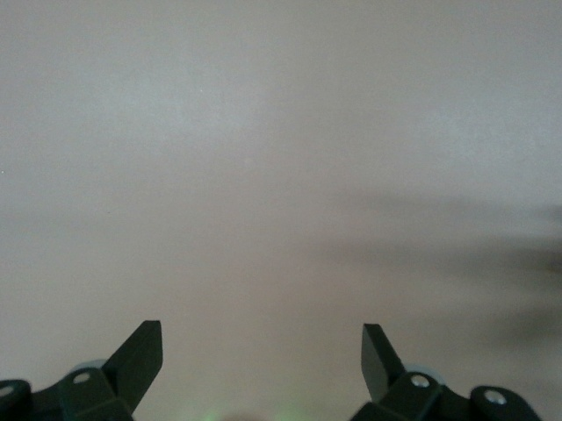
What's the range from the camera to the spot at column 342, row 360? 64.9 centimeters
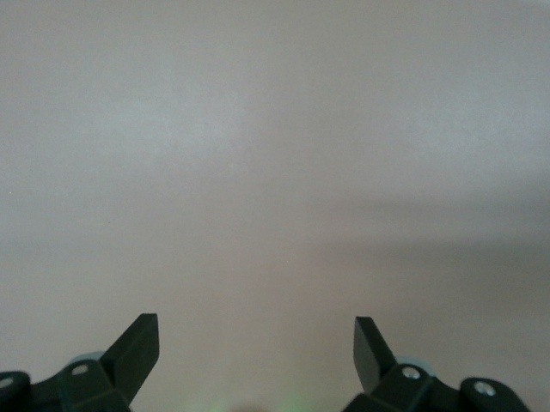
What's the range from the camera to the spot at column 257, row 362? 68.0 centimeters
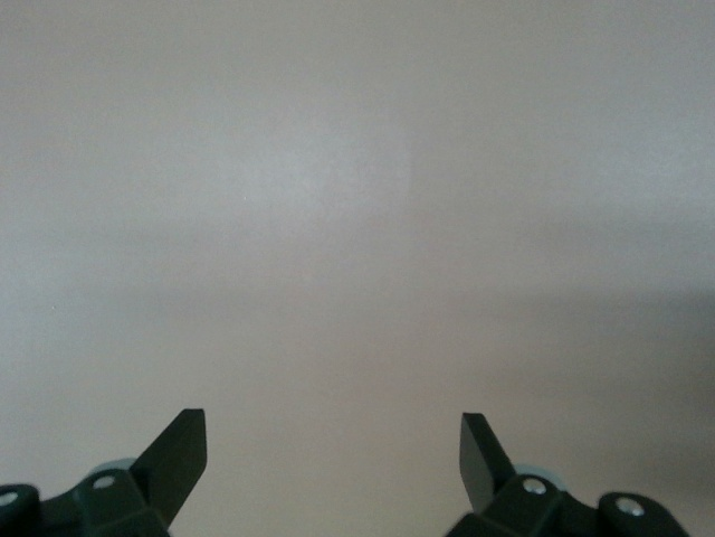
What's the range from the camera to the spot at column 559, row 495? 10.2 centimeters
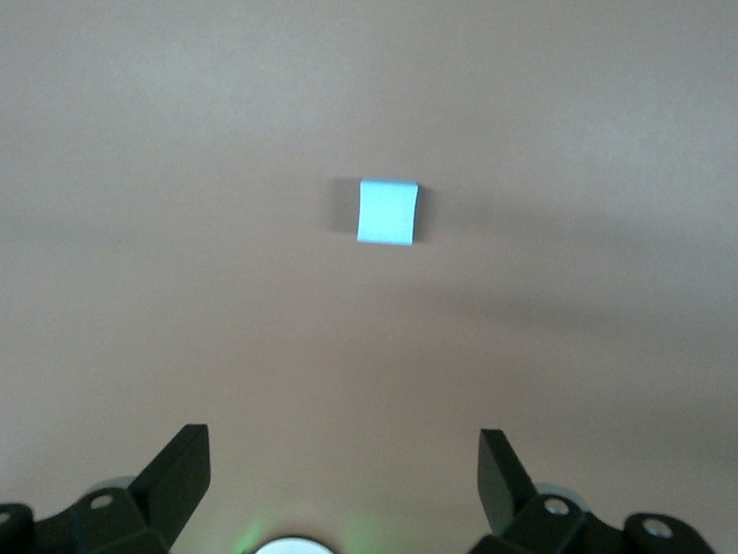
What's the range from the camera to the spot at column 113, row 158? 53.2 centimeters
